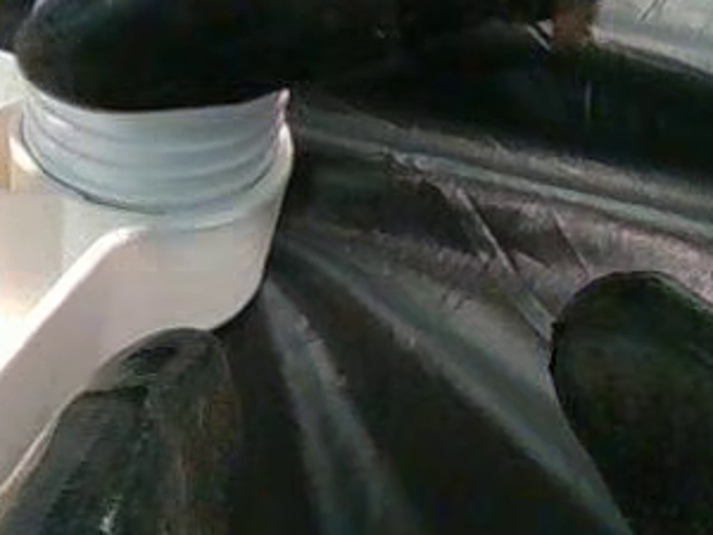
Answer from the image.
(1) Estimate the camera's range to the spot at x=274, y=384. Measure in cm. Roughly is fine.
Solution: 19 centimeters
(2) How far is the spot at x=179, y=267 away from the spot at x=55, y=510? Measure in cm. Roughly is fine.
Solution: 11 centimeters
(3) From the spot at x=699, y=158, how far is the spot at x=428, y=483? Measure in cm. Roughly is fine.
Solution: 14 centimeters
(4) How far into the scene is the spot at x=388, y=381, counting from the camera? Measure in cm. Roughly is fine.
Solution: 20 centimeters
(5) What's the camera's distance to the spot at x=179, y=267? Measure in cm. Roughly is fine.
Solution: 17 centimeters
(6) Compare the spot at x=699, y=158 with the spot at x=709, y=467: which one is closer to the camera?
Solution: the spot at x=709, y=467
